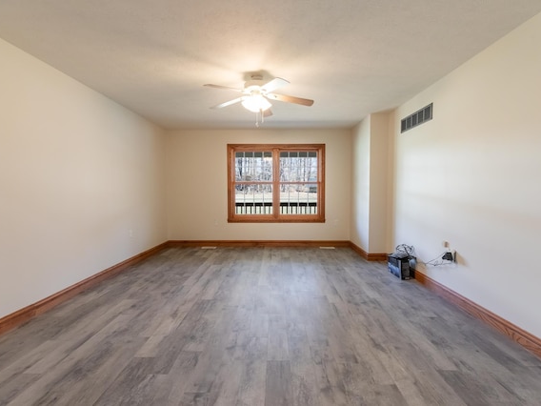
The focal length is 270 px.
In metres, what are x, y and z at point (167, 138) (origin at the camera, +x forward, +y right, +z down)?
(5.97, -2.27, -1.42)

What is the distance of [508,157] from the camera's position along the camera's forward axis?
225 cm

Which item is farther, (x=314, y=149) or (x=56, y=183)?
(x=314, y=149)

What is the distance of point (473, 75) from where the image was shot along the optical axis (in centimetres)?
263

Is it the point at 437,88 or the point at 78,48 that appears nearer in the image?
the point at 78,48

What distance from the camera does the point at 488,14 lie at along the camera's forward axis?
6.47 feet

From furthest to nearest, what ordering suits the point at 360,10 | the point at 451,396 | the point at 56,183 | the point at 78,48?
1. the point at 56,183
2. the point at 78,48
3. the point at 360,10
4. the point at 451,396

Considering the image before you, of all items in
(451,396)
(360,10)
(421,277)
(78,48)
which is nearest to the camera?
(451,396)

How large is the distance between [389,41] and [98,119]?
365 cm

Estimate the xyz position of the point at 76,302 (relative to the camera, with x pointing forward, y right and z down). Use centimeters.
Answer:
(301, -214, 110)

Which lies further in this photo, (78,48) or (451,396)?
(78,48)

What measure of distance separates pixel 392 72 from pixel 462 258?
215 centimetres

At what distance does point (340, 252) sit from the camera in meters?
5.36

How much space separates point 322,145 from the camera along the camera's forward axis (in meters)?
5.86

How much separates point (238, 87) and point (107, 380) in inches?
124

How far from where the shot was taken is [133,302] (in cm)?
301

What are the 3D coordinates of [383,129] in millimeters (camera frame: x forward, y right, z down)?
(4597, 1952, -1272)

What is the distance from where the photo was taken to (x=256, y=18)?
2.04m

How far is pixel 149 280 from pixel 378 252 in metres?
3.73

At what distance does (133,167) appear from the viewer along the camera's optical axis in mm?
4631

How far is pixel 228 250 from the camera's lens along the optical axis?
5580 millimetres

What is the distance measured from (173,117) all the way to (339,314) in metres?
4.25

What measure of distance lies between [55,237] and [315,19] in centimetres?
335
